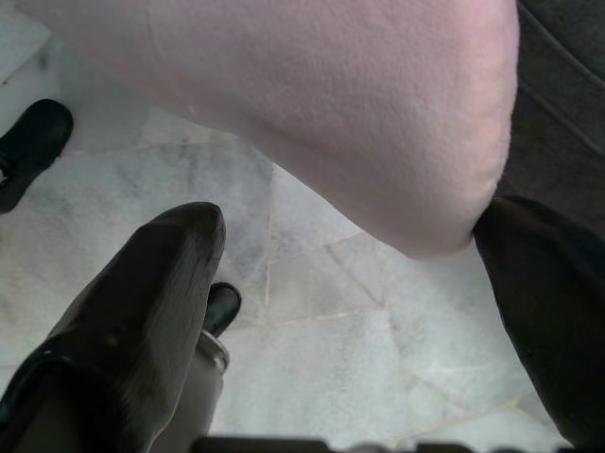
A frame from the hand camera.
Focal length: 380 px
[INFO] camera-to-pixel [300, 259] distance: 63.4 centimeters.
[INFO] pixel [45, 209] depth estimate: 58.8 centimeters.
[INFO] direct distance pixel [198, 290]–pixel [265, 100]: 4.3 centimeters.
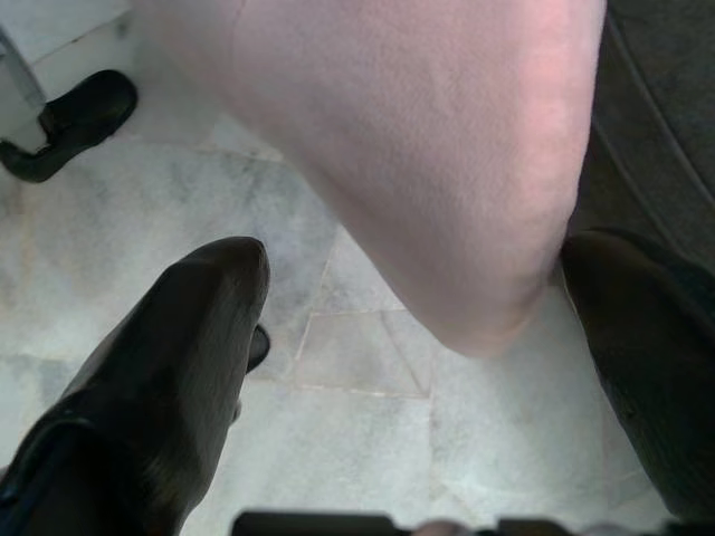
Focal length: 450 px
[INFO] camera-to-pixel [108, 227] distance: 61.4 centimeters.
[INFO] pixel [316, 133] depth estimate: 9.1 centimeters.
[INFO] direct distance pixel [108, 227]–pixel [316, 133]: 61.9 centimeters.
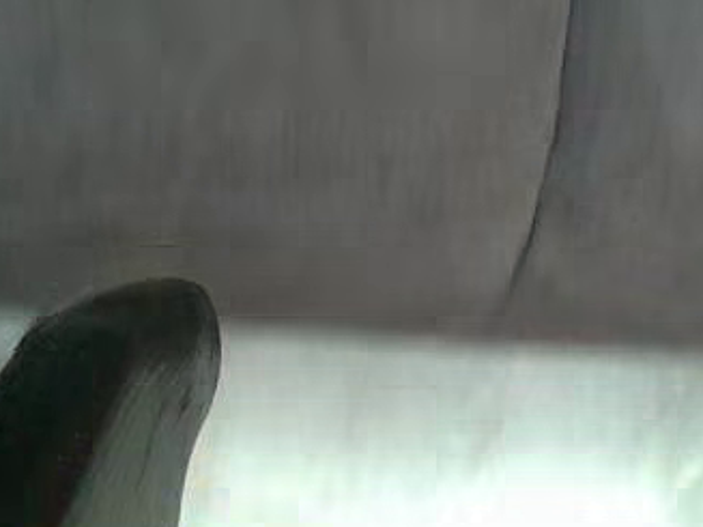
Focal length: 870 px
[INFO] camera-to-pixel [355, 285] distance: 25.7 centimeters.
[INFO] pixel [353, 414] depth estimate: 62.8 centimeters.
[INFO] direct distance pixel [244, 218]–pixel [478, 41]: 7.4 centimeters.
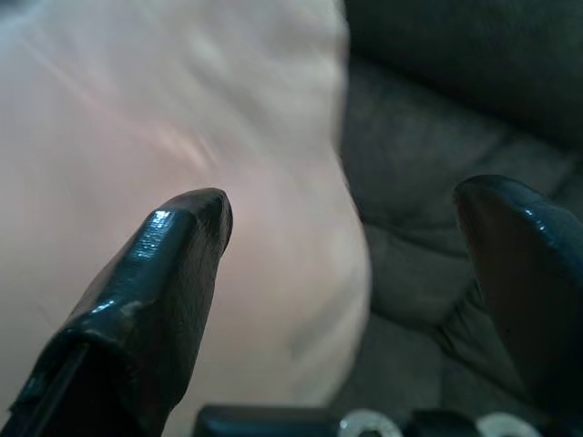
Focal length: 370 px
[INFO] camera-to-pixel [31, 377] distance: 5.7 centimeters.
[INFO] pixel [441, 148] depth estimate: 48.0 centimeters.
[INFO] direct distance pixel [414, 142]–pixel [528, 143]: 14.1 centimeters.
